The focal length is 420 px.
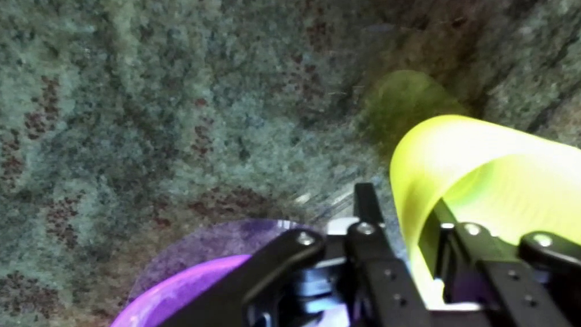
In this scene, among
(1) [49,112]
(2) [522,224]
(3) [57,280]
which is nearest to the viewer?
(2) [522,224]

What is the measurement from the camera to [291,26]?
198 mm

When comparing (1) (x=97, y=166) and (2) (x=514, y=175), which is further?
(1) (x=97, y=166)

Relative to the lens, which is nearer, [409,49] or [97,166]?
[409,49]

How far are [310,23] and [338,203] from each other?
0.10 meters

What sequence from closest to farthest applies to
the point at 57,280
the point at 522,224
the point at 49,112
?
the point at 522,224
the point at 49,112
the point at 57,280

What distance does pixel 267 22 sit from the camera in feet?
0.65

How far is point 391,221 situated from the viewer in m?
0.23

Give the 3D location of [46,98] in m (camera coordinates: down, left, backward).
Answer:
(-0.031, 0.117, -0.210)

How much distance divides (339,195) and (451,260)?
0.10 metres

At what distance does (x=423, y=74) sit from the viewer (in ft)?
0.68

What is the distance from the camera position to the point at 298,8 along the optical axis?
0.20m

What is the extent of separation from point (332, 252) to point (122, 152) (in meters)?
0.14

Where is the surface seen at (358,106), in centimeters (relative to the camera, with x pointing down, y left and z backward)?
(-2.9, -3.5, -21.1)

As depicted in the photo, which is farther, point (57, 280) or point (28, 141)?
point (57, 280)

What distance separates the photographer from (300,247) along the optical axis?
115 millimetres

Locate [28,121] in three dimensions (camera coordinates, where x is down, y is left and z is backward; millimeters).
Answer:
(-20, 127, -214)

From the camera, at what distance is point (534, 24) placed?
19.7 cm

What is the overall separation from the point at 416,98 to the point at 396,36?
3.3 centimetres

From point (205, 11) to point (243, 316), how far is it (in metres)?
0.15

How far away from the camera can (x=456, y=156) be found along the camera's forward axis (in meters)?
0.15

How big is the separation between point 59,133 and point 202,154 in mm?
70

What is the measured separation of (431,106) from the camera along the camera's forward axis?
21.1cm
